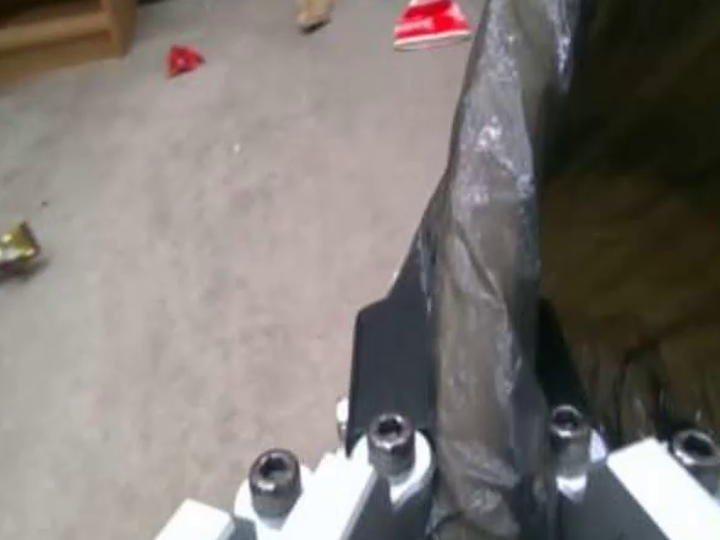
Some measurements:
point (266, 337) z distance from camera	74.4 cm
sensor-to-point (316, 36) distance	140.4 cm
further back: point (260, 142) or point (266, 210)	point (260, 142)
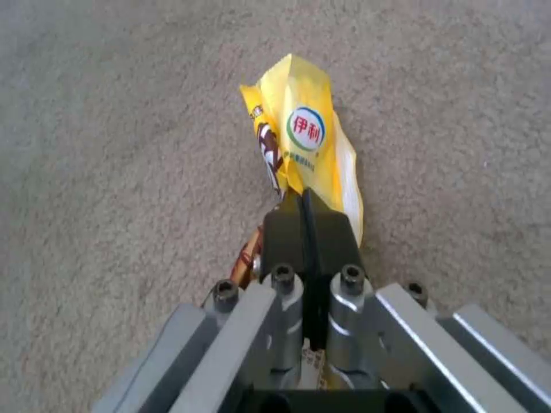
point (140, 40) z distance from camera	19.6 cm
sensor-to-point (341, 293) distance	9.0 cm
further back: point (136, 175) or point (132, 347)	point (136, 175)
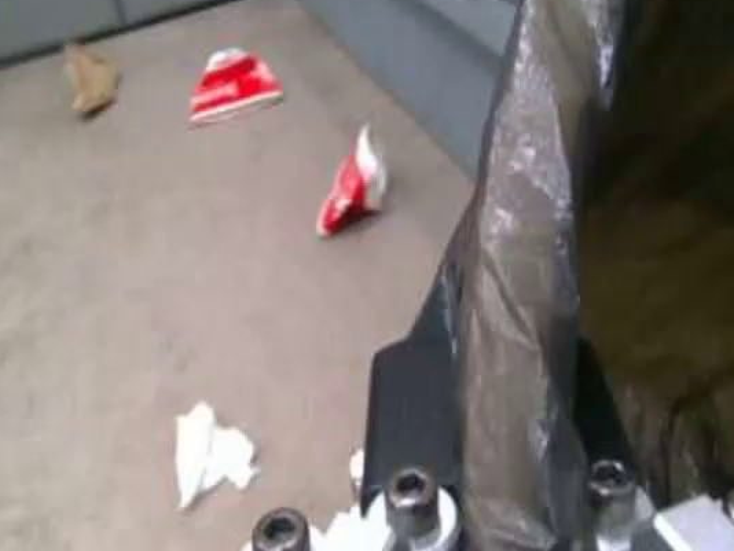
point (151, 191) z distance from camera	112.1 cm
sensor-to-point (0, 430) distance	77.6 cm
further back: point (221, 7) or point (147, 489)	point (221, 7)
